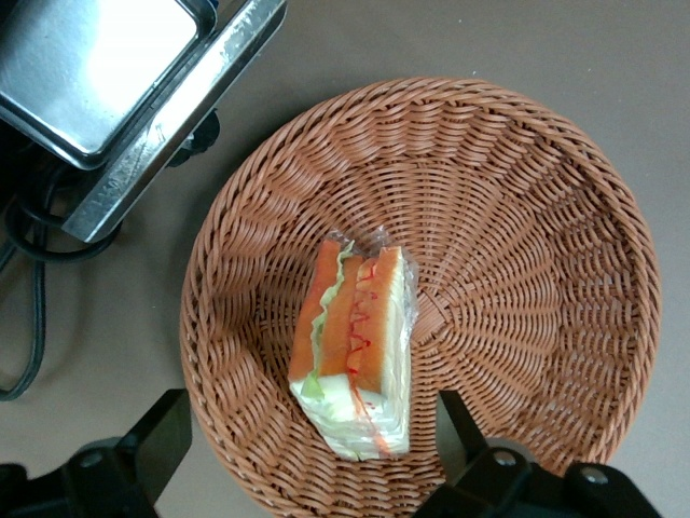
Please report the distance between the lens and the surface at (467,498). 8.4 cm
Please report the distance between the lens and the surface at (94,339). 27.9 cm
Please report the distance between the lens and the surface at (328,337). 19.4 cm
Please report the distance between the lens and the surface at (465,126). 25.9 cm
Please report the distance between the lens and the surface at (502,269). 28.8 cm
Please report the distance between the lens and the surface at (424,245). 28.1 cm
